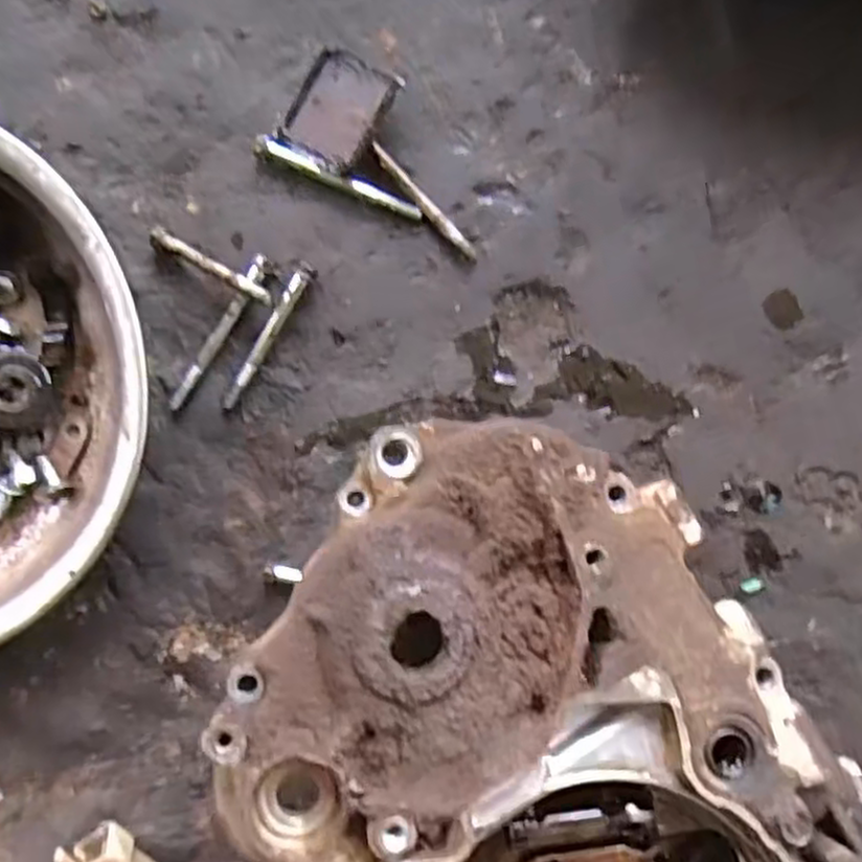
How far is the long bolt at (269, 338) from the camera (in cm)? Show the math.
Opposite edges: (308, 265), (228, 412)
Real size ~ 6.6 cm
Size in pixels = sqrt((308 - 228)**2 + (412 - 265)**2) = 167 px
Focal length ~ 800 px
Distance = focal length * real size / size in pixels = 800 * 6.6 / 167 = 31.6 cm
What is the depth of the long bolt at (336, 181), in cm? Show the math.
Opposite edges: (255, 141), (422, 218)
Real size ~ 7.2 cm
Size in pixels = sqrt((422 - 255)**2 + (218 - 141)**2) = 184 px
Distance = focal length * real size / size in pixels = 800 * 7.2 / 184 = 31.3 cm
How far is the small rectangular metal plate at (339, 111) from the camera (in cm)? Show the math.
Opposite edges: (364, 61), (311, 155)
Real size ~ 4.2 cm
Size in pixels = sqrt((364 - 311)**2 + (155 - 61)**2) = 108 px
Distance = focal length * real size / size in pixels = 800 * 4.2 / 108 = 31.1 cm
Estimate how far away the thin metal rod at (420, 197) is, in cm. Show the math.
Opposite edges: (371, 146), (476, 259)
Real size ~ 6.0 cm
Size in pixels = sqrt((476 - 371)**2 + (259 - 146)**2) = 154 px
Distance = focal length * real size / size in pixels = 800 * 6.0 / 154 = 31.2 cm
